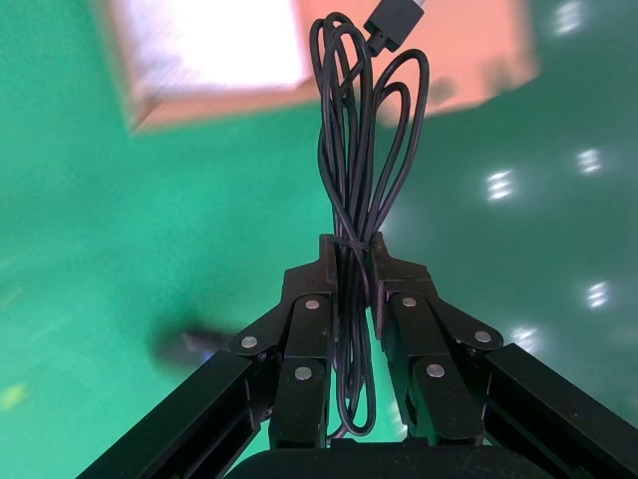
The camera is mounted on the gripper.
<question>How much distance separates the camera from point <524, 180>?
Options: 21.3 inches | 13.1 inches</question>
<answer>21.3 inches</answer>
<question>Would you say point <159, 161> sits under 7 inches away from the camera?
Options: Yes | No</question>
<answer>No</answer>
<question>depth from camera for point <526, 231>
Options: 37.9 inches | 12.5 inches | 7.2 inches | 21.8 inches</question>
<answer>21.8 inches</answer>
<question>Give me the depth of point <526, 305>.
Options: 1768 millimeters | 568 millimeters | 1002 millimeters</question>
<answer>568 millimeters</answer>
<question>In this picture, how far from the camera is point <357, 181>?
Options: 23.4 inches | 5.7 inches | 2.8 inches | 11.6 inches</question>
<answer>5.7 inches</answer>
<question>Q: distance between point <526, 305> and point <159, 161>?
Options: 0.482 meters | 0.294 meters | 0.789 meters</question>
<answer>0.482 meters</answer>
